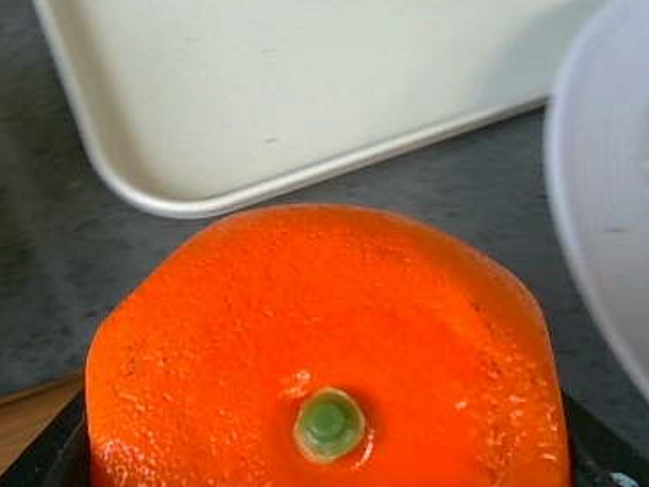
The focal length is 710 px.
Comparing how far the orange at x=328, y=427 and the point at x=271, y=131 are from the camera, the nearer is the orange at x=328, y=427.
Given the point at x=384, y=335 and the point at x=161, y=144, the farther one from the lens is the point at x=161, y=144.
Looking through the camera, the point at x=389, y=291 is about 8.3 cm away.
